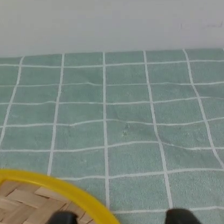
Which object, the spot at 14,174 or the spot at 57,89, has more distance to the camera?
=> Looks like the spot at 57,89.
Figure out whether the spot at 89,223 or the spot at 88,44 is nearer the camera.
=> That's the spot at 89,223.
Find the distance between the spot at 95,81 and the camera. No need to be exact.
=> The camera is 525 millimeters from the spot at 95,81.
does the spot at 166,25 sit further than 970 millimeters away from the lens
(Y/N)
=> N
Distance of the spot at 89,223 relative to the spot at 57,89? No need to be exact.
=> I'd say 216 millimeters.
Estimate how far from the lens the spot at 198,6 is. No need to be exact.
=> Roughly 554 millimeters.
